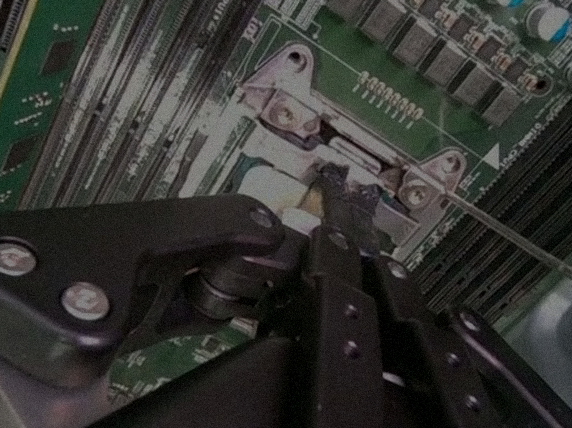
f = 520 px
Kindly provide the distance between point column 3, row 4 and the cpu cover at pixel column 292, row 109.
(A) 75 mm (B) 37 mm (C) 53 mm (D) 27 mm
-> (A) 75 mm
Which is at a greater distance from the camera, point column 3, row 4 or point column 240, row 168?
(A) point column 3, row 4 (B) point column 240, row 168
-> (B) point column 240, row 168
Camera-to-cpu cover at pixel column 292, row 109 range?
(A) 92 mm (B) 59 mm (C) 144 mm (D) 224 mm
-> (C) 144 mm
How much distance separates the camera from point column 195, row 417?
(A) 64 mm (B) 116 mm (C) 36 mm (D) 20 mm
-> (A) 64 mm
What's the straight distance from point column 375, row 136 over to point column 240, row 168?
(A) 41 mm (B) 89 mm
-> (A) 41 mm
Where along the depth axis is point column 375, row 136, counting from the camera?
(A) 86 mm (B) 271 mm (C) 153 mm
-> (C) 153 mm
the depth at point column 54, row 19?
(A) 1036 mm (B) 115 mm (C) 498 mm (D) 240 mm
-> (B) 115 mm
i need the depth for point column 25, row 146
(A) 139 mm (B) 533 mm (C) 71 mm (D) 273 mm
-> (A) 139 mm
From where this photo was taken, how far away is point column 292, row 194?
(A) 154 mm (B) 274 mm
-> (A) 154 mm
